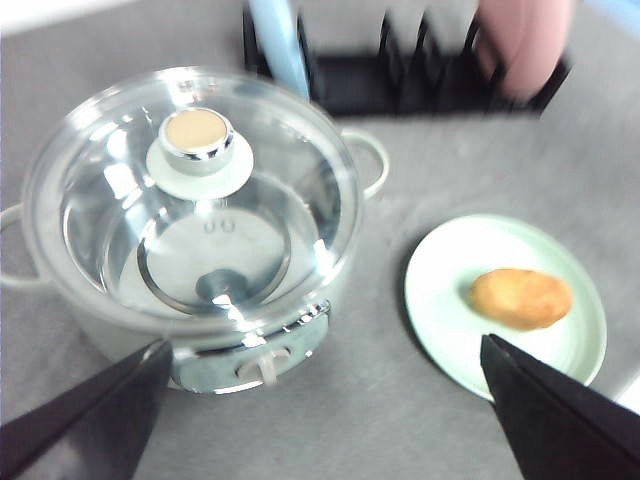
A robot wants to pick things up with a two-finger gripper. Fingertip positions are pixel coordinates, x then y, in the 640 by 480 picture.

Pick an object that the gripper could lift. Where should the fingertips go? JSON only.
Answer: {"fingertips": [[516, 266], [527, 345]]}

